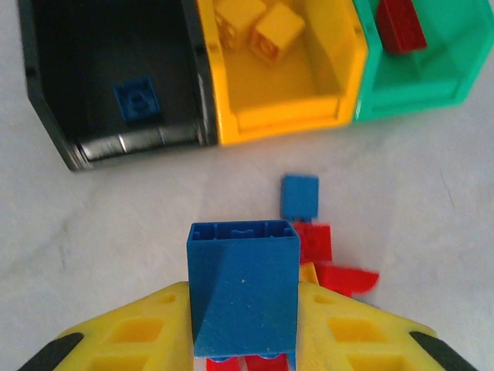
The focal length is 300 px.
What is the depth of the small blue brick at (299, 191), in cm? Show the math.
Actual size ≈ 4.1 cm
Edges: (299, 220), (300, 174)
Size in pixels = √((300 - 299)² + (220 - 174)²) = 46 px
Distance = focal length · actual size / size in pixels = 300 · 4.1 / 46 = 26.7 cm
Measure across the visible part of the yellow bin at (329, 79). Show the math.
Actual size ≈ 12.2 cm
Edges: (211, 72), (367, 47)
Size in pixels = √((367 - 211)² + (72 - 47)²) = 158 px
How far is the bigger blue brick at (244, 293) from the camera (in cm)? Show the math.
Actual size ≈ 3.8 cm
Edges: (242, 222), (247, 354)
Size in pixels = √((247 - 242)² + (354 - 222)²) = 132 px
Distance = focal length · actual size / size in pixels = 300 · 3.8 / 132 = 8.6 cm
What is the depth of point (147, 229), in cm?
26.5
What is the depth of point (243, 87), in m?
0.29
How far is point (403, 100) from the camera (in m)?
0.27
